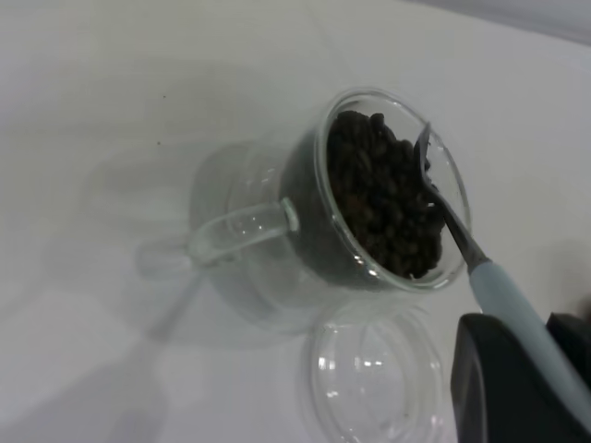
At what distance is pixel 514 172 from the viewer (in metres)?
0.453

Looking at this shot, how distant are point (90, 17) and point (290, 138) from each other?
114 mm

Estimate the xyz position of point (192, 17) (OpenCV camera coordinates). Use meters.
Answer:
(-0.057, -0.111, 0.299)

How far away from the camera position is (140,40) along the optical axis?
274mm

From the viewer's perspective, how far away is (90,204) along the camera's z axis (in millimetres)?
233

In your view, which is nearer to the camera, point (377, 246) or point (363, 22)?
point (377, 246)

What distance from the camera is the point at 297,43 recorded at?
13.51 inches

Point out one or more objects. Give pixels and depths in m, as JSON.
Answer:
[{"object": "coffee beans", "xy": [384, 193], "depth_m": 0.227}]

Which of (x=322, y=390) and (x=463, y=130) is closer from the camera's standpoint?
(x=322, y=390)

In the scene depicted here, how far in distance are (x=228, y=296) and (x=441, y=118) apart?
23.5 cm

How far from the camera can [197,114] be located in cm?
28.0

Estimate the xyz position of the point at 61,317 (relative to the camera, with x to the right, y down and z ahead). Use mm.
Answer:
(-89, 33, 211)

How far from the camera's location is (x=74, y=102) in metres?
0.242

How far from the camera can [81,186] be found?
233mm

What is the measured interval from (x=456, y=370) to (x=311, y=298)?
0.159 metres

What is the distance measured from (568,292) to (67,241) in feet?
1.220

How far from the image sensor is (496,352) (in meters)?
0.106

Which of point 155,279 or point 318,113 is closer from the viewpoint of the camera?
point 155,279
